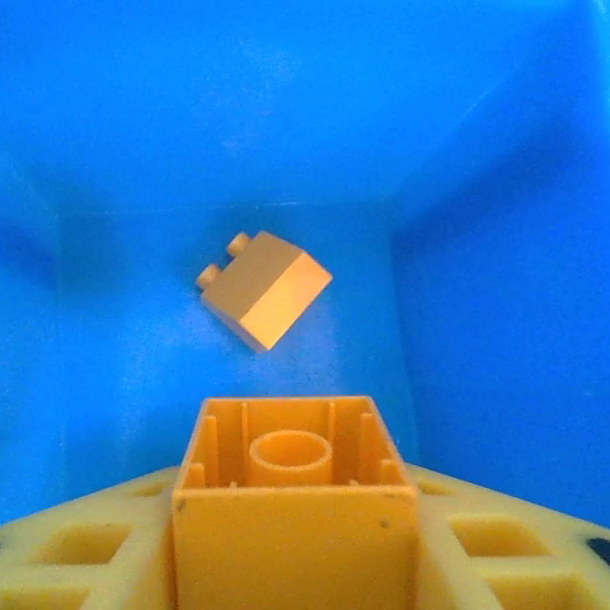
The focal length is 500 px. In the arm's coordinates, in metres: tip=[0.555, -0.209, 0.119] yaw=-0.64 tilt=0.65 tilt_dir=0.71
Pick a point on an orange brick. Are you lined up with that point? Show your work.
Orange brick: pixel (296, 502)
Where the gripper would land if lowered straight down: (288, 493)
Gap right in the image ≈ -0.004 m
Gap up in the image ≈ 0.003 m
Image right, in the arm's axes = (cos(yaw), sin(yaw)) = (cos(-0.64), sin(-0.64)) = (0.802, -0.597)
Image up, in the arm's axes = (-sin(yaw), cos(yaw)) = (0.597, 0.802)
Move = gap right × image right + gap up × image up = -0.004 × (0.802, -0.597) + 0.003 × (0.597, 0.802) = (-0.001, 0.005) m
Target = tip + move = (0.555, -0.209) + (-0.001, 0.005) = (0.554, -0.204) m
Distance to move = √((-0.001)² + 0.005²) = 0.005 m
Lined up (within 0.02 m)? 0.005 < 0.02, so yes
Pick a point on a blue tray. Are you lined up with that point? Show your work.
Blue tray: pixel (505, 319)
Where the gripper would land if lowered straight down: (288, 493)
Gap right in the image ≈ 0.065 m
Gap up in the image ≈ 0.038 m
Image right, in the arm's axes = (cos(yaw), sin(yaw)) = (cos(-0.64), sin(-0.64)) = (0.802, -0.597)
Image up, in the arm's axes = (-sin(yaw), cos(yaw)) = (0.597, 0.802)
Move = gap right × image right + gap up × image up = 0.065 × (0.802, -0.597) + 0.038 × (0.597, 0.802) = (0.075, -0.008) m
Target = tip + move = (0.555, -0.209) + (0.075, -0.008) = (0.630, -0.217) m
Distance to move = √(0.075² + (-0.008)²) = 0.075 m
Lined up (within 0.02 m)? 0.075 ≥ 0.02, so no
